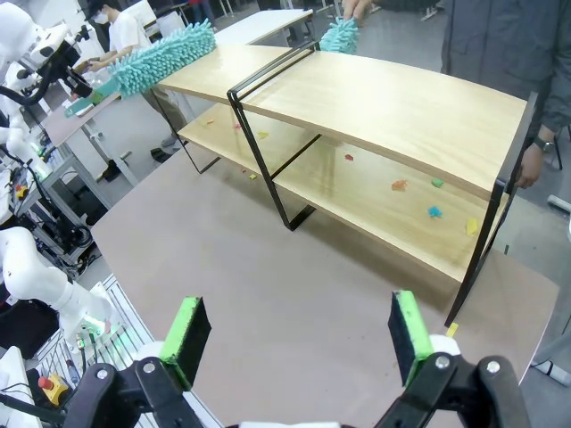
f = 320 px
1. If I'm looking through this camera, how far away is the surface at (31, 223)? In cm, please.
I'd say 173.1 centimetres.
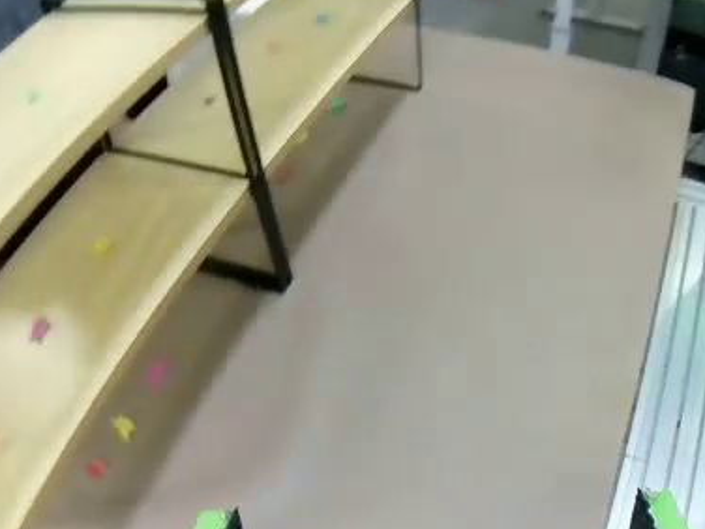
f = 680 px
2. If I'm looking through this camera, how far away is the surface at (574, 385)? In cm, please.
I'd say 64.6 centimetres.
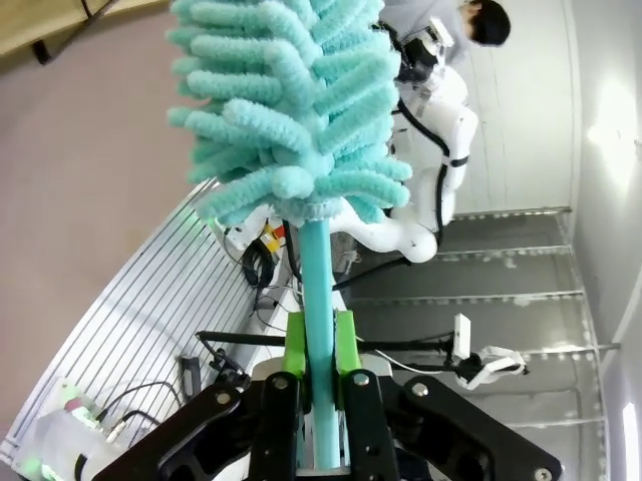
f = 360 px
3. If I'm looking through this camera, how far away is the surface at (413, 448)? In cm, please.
I'd say 10.0 centimetres.
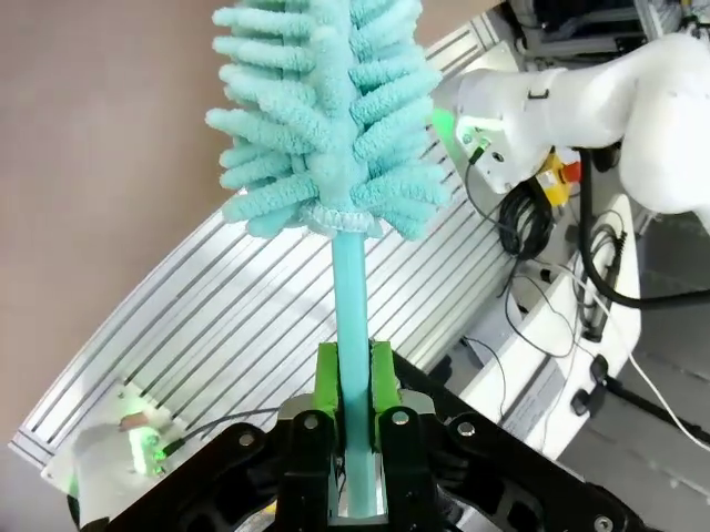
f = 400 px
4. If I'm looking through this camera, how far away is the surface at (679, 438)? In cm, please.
I'd say 160.5 centimetres.
